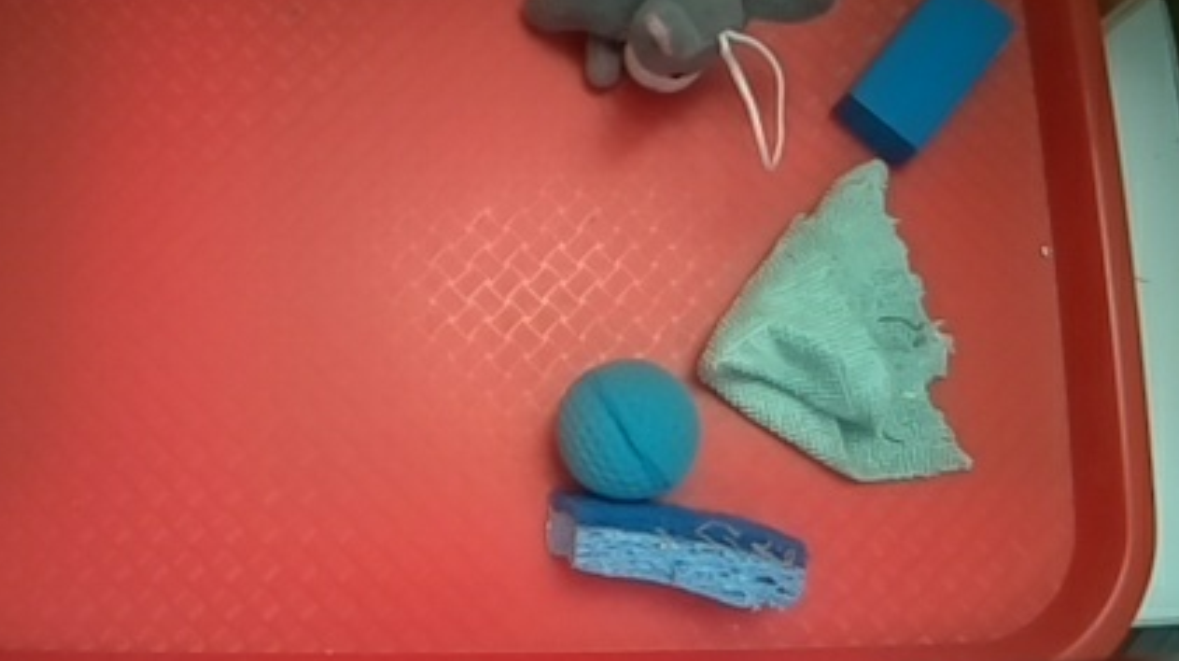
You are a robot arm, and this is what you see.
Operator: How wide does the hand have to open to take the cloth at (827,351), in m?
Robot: Looks like 0.071 meters.
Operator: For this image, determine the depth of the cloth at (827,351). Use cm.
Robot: The camera is 27.6 centimeters from the cloth at (827,351).
